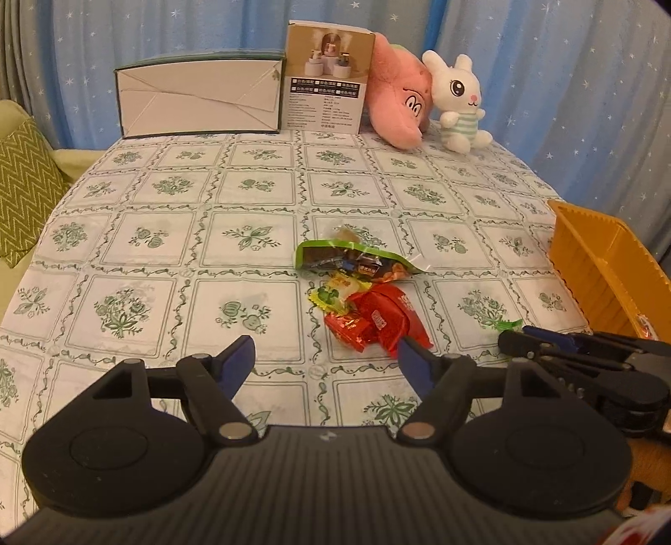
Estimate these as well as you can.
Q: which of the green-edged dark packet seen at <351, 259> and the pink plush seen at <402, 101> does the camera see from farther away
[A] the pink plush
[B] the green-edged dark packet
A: A
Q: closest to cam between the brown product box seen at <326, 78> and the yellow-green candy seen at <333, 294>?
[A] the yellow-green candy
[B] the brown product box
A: A
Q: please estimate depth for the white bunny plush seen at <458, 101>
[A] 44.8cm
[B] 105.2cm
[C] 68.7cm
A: A
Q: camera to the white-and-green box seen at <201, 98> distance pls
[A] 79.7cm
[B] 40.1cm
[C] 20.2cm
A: B
